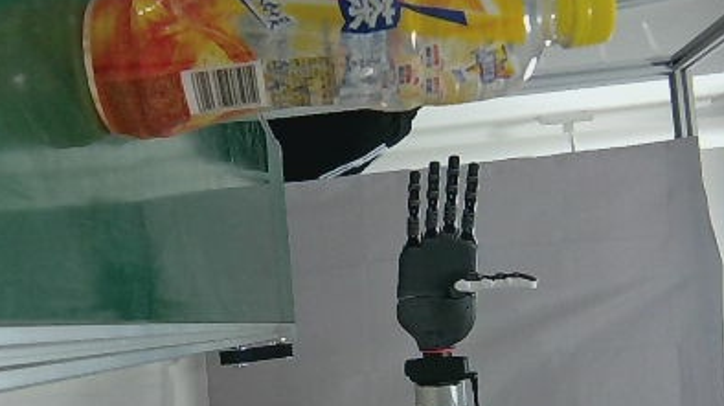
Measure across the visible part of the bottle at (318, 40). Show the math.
Actual size: about 22.7 cm
Endpoints: (86, 72), (614, 1)
Size in pixels = sqrt((614 - 86)^2 + (72 - 1)^2) = 533 px
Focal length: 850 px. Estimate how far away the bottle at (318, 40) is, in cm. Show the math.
Distance from the camera = focal length * actual size / size in pixels = 850 * 22.7 / 533 = 36.2 cm
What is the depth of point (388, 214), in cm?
158.2
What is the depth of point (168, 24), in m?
0.349
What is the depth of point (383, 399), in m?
1.567
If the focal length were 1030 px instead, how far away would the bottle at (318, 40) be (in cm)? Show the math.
Distance from the camera = focal length * actual size / size in pixels = 1030 * 22.7 / 533 = 43.9 cm
